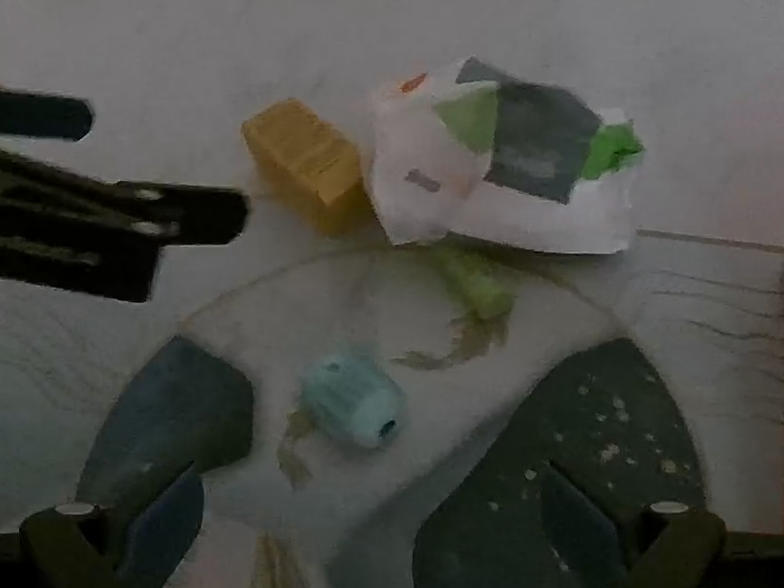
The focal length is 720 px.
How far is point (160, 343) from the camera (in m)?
0.316
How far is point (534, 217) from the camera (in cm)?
28.3
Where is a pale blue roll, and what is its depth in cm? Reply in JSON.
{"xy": [353, 403], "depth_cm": 25.9}
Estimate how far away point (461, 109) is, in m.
0.268
